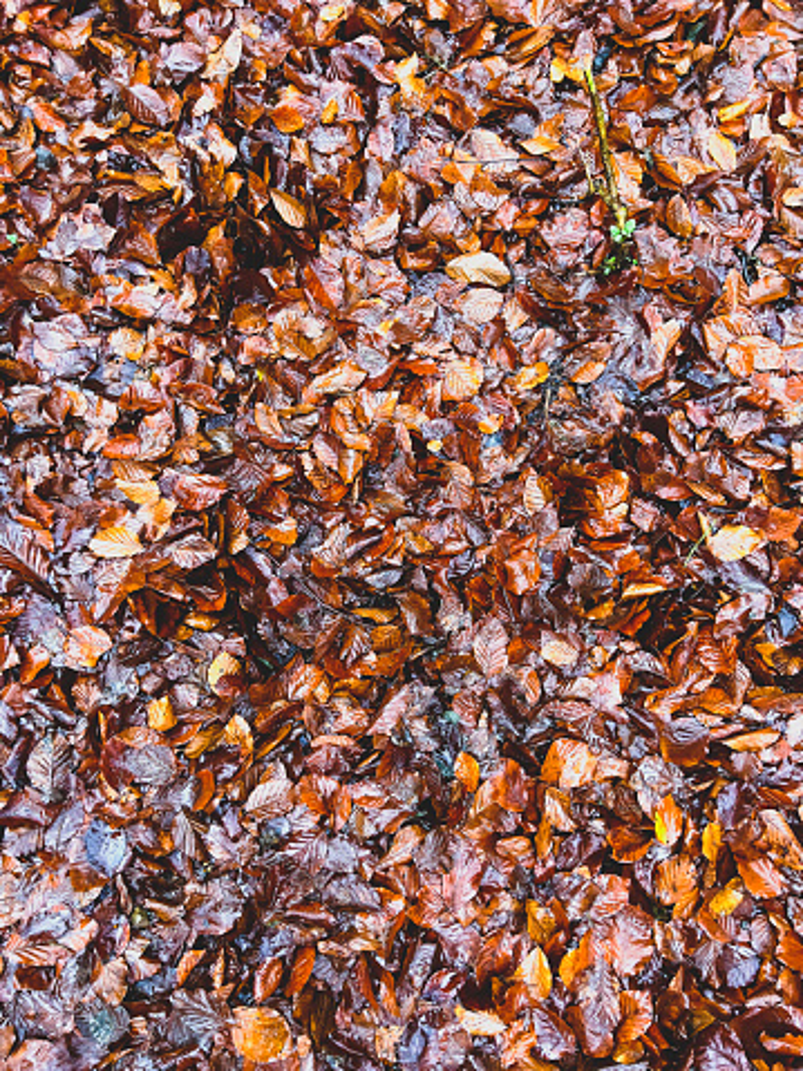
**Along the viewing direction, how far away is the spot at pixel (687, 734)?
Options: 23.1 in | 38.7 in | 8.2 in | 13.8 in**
38.7 in

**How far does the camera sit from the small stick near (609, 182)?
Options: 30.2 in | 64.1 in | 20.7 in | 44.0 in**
44.0 in

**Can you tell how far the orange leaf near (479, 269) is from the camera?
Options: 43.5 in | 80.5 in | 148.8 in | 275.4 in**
43.5 in

